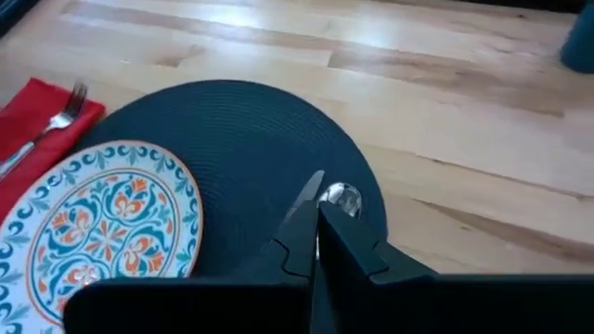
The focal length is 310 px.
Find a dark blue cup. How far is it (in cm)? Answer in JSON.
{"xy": [578, 47], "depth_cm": 31.8}
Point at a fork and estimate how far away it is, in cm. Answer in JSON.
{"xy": [65, 117], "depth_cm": 36.9}
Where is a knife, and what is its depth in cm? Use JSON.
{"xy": [312, 189], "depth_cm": 29.7}
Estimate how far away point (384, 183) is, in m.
0.296
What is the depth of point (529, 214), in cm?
26.8
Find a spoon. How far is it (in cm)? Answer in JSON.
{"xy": [341, 194], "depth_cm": 26.5}
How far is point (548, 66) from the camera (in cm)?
33.7
